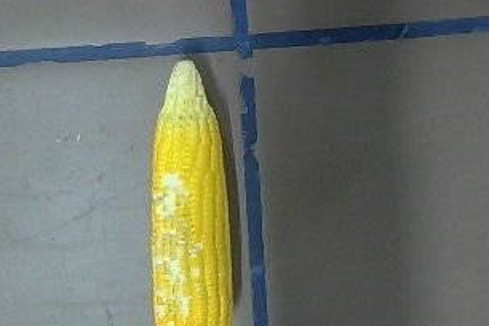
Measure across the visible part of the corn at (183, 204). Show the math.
True size: about 4.9 cm
Opposite edges: (153, 206), (228, 203)
Size in the image = sqrt((228 - 153)^2 + (206 - 203)^2) = 75 px
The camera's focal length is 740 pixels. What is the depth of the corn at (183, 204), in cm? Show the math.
Distance from the camera = focal length * true size / size in the image = 740 * 4.9 / 75 = 48.3 cm
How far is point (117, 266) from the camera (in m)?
0.513
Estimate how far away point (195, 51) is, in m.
0.484
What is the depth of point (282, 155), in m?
0.498
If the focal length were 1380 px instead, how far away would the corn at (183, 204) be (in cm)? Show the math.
Distance from the camera = focal length * true size / size in the image = 1380 * 4.9 / 75 = 90.2 cm
